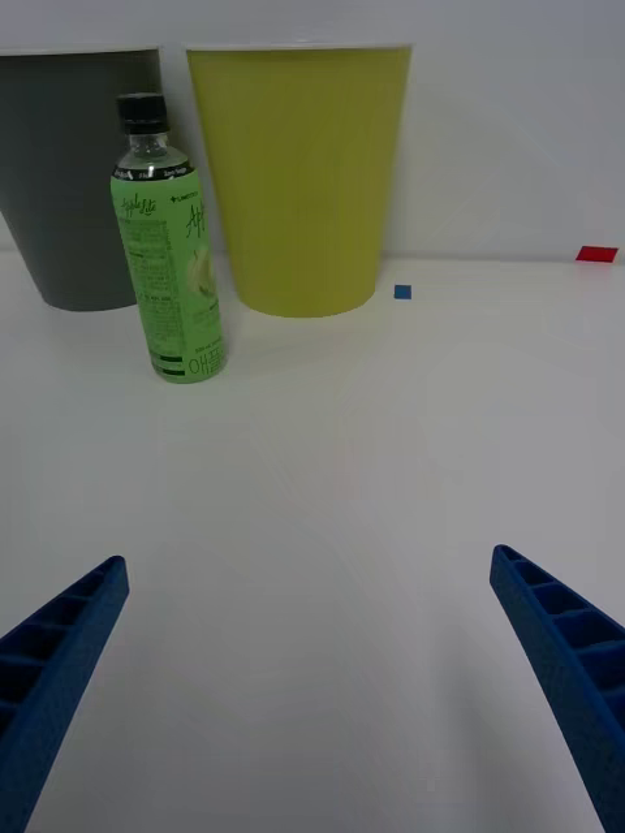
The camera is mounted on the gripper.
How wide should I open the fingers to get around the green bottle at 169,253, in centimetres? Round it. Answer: 6 centimetres
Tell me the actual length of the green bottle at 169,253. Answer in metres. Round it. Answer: 0.21 metres
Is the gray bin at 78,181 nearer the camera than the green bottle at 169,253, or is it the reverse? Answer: the green bottle
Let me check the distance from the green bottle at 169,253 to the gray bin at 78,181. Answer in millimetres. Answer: 179 millimetres
